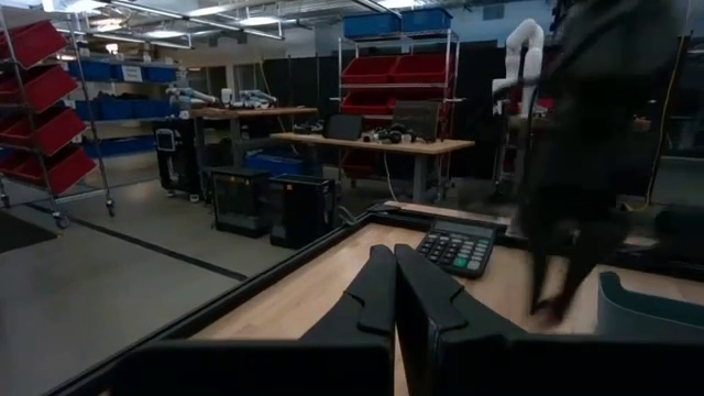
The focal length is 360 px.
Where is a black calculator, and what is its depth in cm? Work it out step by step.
Position in the image: (455, 246)
Opposite edges: (424, 237), (489, 253)
Apparent size = √((489 - 424)² + (253 - 237)²) = 67 px
Physical size ≈ 11.4 cm
Distance from the camera = focal length × physical size / apparent size = 360 × 11.4 / 67 = 61.3 cm
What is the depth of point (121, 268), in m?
2.429
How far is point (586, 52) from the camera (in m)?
0.232
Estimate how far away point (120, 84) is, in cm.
451.1
